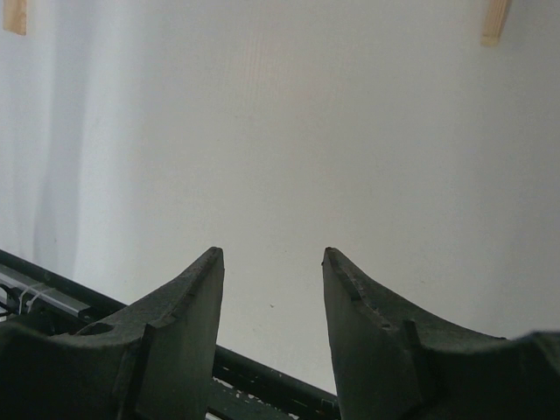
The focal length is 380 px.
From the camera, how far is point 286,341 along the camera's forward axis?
39.2cm

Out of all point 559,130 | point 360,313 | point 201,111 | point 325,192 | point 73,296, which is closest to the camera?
point 360,313

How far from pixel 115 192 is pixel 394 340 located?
47.6cm

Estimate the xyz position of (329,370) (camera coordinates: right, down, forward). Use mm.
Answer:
(49, 160, 375)

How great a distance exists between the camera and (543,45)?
0.899 feet

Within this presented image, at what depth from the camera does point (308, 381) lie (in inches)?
15.19

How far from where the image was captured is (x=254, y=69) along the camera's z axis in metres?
0.38

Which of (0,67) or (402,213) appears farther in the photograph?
(0,67)

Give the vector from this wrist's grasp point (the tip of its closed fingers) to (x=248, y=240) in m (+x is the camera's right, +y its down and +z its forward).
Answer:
(-0.031, 0.015, 0.251)

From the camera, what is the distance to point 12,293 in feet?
1.92

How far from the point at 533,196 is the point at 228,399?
0.37 metres

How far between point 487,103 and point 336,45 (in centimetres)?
13.7

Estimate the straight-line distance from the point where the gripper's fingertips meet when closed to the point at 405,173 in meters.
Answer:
0.21

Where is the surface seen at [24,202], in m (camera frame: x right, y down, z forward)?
(-0.391, -0.011, 0.568)

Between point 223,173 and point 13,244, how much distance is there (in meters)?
0.42

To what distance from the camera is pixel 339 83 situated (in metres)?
0.34

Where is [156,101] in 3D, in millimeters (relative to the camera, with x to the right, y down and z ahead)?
(-144, -126, 436)

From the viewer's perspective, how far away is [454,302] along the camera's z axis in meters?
0.32

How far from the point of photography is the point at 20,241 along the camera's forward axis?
0.58 metres

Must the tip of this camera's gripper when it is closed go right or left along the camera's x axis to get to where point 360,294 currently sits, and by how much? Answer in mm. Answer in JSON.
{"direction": "right", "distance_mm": 23}

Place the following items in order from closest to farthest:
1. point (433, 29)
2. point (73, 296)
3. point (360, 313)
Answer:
1. point (360, 313)
2. point (433, 29)
3. point (73, 296)

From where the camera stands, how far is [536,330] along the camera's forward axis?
0.29m

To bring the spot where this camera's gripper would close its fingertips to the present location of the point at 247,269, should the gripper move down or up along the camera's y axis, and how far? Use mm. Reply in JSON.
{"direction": "down", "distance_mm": 47}

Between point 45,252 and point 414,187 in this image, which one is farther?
point 45,252

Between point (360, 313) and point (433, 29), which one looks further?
point (433, 29)

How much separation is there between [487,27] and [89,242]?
50.9cm

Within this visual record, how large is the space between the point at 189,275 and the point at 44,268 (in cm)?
56.5
